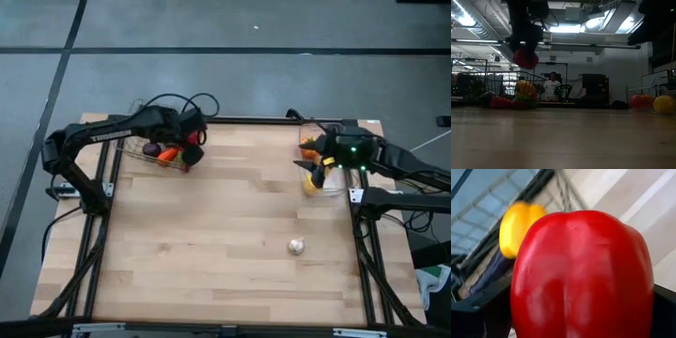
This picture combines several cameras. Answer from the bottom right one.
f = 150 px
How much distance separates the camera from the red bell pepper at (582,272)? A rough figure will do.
Approx. 63 mm.
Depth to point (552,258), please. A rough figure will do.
Approx. 67 mm.
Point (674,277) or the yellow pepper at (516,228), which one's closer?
The yellow pepper at (516,228).
